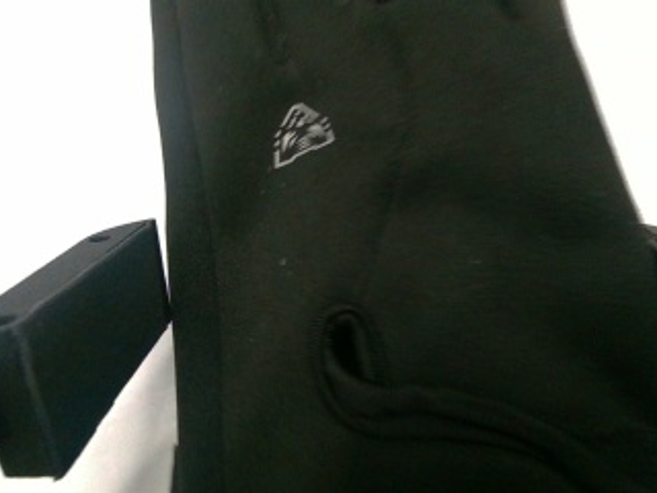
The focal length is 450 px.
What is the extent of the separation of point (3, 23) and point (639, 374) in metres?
0.190

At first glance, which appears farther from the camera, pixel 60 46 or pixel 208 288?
pixel 60 46

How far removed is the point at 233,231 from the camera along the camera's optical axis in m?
0.099

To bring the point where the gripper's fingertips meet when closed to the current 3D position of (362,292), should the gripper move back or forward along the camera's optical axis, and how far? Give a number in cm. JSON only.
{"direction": "back", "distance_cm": 1.9}

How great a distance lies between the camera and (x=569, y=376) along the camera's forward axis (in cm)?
7.8

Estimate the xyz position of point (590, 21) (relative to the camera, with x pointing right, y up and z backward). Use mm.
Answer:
(78, 67, -127)

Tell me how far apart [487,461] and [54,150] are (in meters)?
0.132

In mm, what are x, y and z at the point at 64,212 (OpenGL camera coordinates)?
(-69, 9, -122)

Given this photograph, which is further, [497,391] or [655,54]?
[655,54]

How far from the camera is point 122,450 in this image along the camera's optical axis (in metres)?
0.103

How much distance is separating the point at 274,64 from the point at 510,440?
10.1 cm

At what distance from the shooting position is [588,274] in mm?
81

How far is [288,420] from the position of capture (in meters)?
0.082

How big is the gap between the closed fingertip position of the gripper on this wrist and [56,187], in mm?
87

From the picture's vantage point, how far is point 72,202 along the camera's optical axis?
0.122 m

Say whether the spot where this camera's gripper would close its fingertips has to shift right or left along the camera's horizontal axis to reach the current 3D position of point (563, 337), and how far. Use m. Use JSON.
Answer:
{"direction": "right", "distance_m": 0.031}

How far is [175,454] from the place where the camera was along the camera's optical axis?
8.8 centimetres

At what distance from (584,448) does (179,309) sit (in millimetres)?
82

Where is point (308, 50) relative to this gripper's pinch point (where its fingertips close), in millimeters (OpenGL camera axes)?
(-17, 47, -11)

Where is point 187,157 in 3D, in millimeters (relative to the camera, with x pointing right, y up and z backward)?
(-33, 21, -106)

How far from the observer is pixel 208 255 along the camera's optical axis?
0.098 m

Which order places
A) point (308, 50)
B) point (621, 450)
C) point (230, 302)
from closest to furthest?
1. point (621, 450)
2. point (230, 302)
3. point (308, 50)

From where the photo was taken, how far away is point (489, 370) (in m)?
0.079

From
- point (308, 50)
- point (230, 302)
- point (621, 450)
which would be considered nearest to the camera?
point (621, 450)

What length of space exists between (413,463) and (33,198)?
0.380 ft

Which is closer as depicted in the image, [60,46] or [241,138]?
[241,138]
